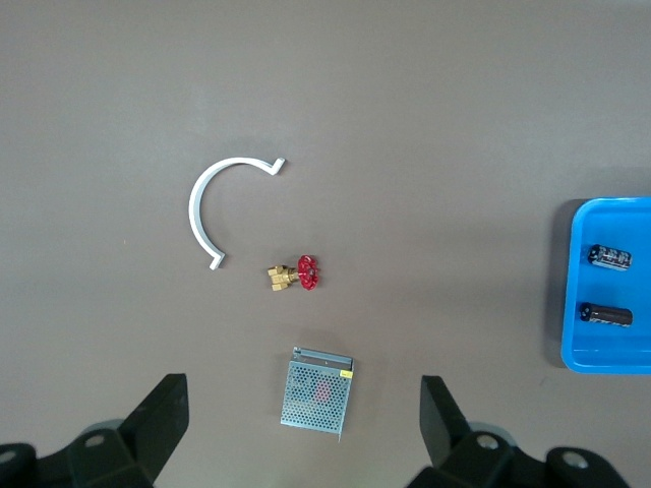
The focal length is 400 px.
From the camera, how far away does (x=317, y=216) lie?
0.61 meters

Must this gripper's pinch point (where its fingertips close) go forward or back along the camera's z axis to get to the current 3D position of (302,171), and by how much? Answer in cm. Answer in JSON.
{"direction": "forward", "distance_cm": 43.3}

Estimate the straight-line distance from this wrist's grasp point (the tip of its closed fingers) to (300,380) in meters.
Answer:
0.47

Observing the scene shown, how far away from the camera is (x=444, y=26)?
55.4 centimetres

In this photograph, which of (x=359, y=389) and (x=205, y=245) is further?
(x=359, y=389)

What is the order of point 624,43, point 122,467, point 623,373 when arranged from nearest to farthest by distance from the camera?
point 122,467
point 624,43
point 623,373

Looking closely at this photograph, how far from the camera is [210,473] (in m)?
0.69

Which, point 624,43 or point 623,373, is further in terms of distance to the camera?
point 623,373

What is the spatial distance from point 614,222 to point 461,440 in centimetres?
61.4

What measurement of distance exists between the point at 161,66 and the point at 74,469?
0.62 meters

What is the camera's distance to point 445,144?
1.900ft

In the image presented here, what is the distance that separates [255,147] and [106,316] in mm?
376

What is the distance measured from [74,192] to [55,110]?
0.13 meters

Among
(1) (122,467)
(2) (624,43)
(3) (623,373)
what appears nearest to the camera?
(1) (122,467)

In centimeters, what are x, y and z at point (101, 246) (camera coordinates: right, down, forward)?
(-36.8, -0.3, 63.4)

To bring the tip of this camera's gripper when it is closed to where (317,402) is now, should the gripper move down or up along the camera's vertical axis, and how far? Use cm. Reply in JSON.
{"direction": "down", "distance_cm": 18.0}

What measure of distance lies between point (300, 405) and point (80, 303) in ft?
1.32

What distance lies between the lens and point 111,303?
2.126ft

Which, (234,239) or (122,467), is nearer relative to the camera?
(122,467)

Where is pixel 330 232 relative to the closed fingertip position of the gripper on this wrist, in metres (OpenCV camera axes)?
(0.012, -0.087, 0.445)

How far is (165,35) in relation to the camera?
57.7 centimetres

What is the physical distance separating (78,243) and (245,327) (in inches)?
11.94

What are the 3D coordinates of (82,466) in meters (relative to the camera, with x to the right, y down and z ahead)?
(-0.059, 0.053, 0.094)

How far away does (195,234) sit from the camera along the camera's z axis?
0.60 m

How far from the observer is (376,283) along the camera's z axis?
2.026 feet

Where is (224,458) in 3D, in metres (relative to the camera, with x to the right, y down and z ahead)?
(-0.182, 0.365, 0.681)

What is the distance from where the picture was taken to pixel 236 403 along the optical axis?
66.4cm
